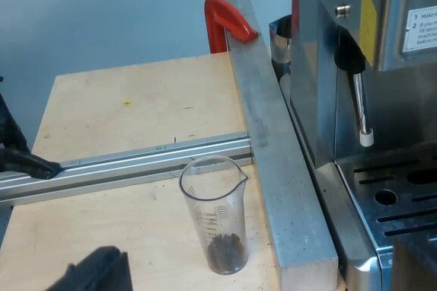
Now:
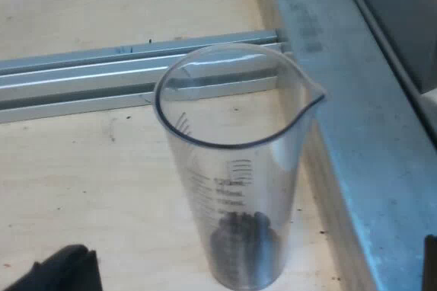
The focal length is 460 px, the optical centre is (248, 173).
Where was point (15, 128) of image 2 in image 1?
[99, 194]
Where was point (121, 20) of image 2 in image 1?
[157, 125]
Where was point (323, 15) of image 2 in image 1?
[270, 125]
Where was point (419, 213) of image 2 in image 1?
[303, 228]
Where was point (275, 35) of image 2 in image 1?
[246, 134]
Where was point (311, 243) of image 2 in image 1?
[262, 250]
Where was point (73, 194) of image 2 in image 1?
[135, 229]
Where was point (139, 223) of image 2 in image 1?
[171, 243]
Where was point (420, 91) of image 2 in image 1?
[315, 167]
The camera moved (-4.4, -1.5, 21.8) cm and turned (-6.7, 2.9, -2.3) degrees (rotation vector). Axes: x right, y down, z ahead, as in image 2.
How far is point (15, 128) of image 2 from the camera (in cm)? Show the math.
In image 1: (99, 194)
Lens distortion: small
Without the rotation = (99, 194) rotated by (6.7, -2.9, 2.3) degrees = (73, 133)
Parallax in x = 73 - 15 = 58 px
Pixels from centre = 73 - 248 = -175 px
Depth = (focal length * move right - pixels from centre * move ahead) / parallax = (460 * (-4.4) - (-175) * 21.8) / 58 = (-2024 - (-3815)) / 58 = 1791 / 58 = 30.9 cm
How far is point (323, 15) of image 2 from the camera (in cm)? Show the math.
In image 1: (270, 125)
Lens distortion: small
Without the rotation = (270, 125) rotated by (6.7, -2.9, 2.3) degrees = (250, 70)
Parallax in x = 250 - 323 = -73 px
Pixels from centre = 250 - 248 = 2 px
Depth = (focal length * move right - pixels from centre * move ahead) / parallax = (460 * (-4.4) - 2 * 21.8) / (-73) = (-2024 - 43.6) / (-73) = -2067.6 / (-73) = 28.3 cm
